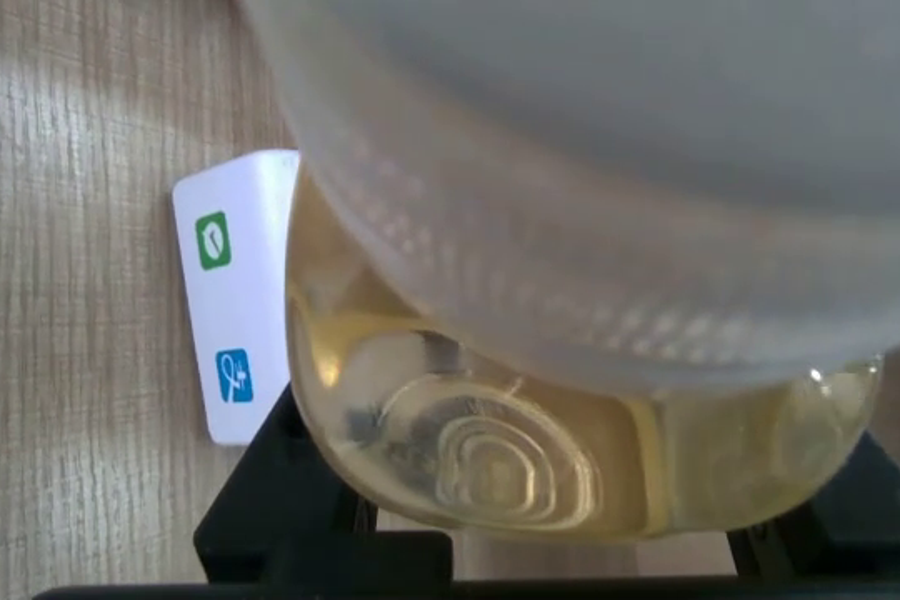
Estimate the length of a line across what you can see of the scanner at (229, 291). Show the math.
Physical size ≈ 9.4 cm
Edges: (224, 443), (235, 159)
Size in pixels = √((235 - 224)² + (443 - 159)²) = 284 px
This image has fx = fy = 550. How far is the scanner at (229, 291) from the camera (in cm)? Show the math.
Distance from the camera = focal length × physical size / size in pixels = 550 × 9.4 / 284 = 18.2 cm
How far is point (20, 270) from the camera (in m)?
0.16
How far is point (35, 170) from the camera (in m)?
0.16
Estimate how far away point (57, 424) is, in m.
0.16
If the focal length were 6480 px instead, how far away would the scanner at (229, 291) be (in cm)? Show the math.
Distance from the camera = focal length × physical size / size in pixels = 6480 × 9.4 / 284 = 214.5 cm
